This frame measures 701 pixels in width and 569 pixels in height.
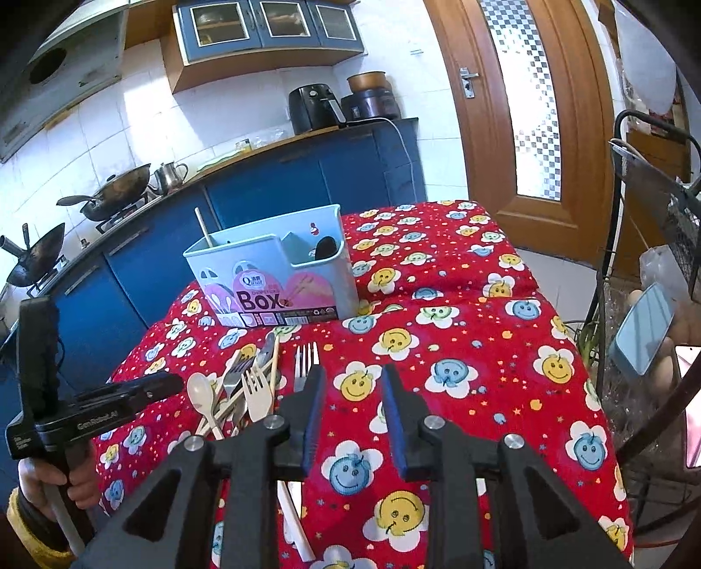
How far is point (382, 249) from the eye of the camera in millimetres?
380

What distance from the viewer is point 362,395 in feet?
0.648

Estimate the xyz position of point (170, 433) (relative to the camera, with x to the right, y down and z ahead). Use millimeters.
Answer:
(-181, 129, 201)

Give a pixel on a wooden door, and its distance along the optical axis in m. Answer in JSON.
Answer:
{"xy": [495, 131], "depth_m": 1.017}

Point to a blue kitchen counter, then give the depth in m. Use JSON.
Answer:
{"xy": [306, 175], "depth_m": 0.948}

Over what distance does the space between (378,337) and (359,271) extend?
12.7 centimetres

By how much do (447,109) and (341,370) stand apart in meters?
1.526

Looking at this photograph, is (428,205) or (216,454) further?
(428,205)

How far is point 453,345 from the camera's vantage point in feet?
0.697

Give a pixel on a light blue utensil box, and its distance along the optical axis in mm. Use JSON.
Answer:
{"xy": [271, 272], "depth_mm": 260}

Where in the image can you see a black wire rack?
(683, 237)

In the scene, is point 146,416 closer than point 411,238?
Yes

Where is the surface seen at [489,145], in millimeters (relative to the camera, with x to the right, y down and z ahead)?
(719, -825, 1088)

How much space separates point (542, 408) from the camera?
14.0 cm

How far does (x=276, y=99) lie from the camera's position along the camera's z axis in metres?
1.168

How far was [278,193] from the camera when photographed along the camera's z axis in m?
0.890

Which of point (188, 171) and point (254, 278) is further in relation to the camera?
point (188, 171)

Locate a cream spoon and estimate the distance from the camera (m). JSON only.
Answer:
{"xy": [200, 392], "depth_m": 0.221}

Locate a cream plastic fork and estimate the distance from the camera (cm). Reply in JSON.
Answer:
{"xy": [256, 394], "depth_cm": 20.9}

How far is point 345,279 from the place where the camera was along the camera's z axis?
27.6 cm

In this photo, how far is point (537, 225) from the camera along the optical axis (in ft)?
3.783

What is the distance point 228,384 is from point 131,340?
0.712 meters

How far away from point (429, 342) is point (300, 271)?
5.40 inches
